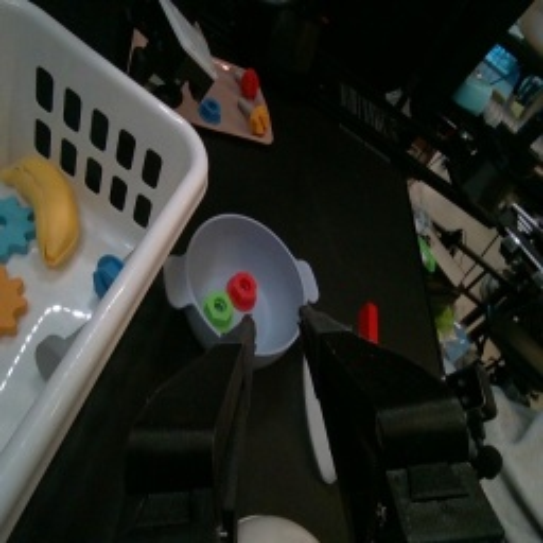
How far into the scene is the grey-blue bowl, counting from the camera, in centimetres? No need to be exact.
Around 37 centimetres.
